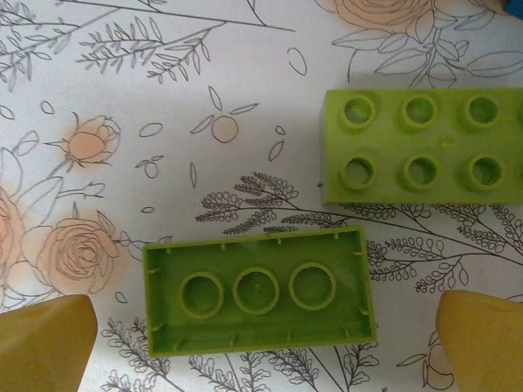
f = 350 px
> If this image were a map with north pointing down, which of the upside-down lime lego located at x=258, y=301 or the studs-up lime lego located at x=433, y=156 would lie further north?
the upside-down lime lego
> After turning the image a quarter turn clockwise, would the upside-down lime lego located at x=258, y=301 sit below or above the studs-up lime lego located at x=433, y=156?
above
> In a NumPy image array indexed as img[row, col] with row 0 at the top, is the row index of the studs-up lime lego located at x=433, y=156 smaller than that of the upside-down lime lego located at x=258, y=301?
yes
